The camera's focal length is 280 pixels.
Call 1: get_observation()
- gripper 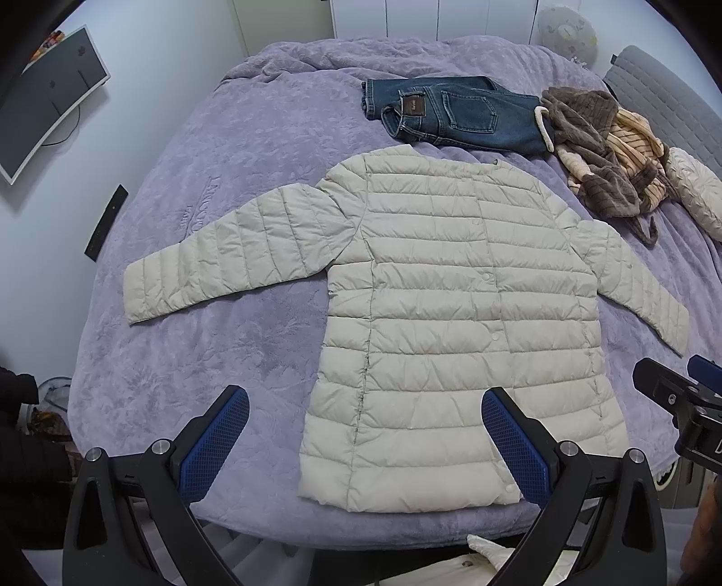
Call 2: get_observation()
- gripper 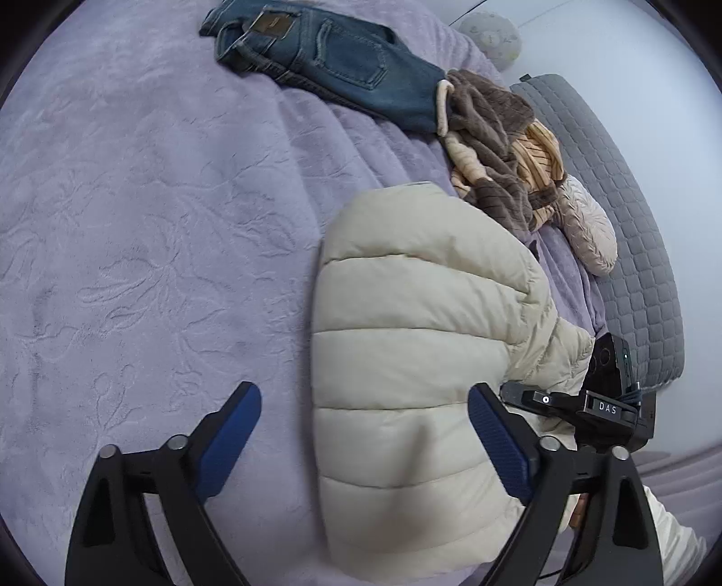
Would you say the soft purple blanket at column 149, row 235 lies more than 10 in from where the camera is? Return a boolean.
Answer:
False
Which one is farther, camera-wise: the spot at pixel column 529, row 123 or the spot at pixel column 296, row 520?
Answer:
The spot at pixel column 529, row 123
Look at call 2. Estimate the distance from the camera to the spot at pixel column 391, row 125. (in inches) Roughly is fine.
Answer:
15 in
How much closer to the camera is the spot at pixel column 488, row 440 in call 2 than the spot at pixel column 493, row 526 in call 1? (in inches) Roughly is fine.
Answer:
5 in
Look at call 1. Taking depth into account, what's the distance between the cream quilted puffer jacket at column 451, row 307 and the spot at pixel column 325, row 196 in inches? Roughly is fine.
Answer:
10 in
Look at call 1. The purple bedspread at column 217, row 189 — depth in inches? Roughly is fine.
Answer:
18 in
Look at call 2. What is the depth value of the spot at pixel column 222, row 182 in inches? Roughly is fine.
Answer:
8 in
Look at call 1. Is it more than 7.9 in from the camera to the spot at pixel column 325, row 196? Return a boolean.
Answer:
True
